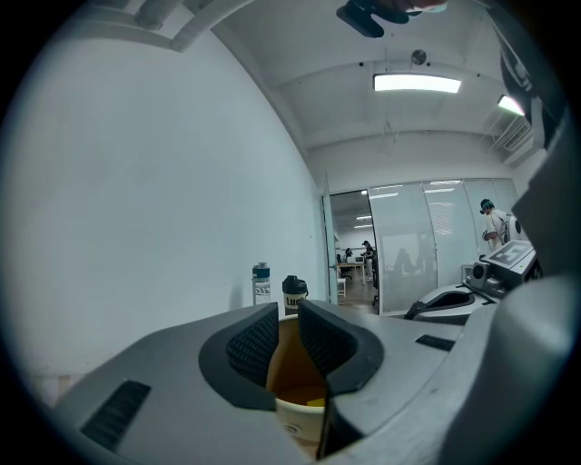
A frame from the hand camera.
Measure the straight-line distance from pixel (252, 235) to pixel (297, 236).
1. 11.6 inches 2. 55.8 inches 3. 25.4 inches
3. 25.4 inches
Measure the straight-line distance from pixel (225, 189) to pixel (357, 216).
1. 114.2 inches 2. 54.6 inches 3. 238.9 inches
1. 114.2 inches
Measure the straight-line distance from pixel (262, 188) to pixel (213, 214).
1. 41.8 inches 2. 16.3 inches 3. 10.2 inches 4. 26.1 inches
2. 16.3 inches
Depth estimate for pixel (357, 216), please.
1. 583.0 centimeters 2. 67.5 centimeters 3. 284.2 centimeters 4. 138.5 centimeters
3. 284.2 centimeters
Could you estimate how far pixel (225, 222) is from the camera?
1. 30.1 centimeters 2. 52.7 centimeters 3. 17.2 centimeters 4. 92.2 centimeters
2. 52.7 centimeters
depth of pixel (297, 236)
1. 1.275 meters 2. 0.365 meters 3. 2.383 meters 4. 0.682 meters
1. 1.275 meters
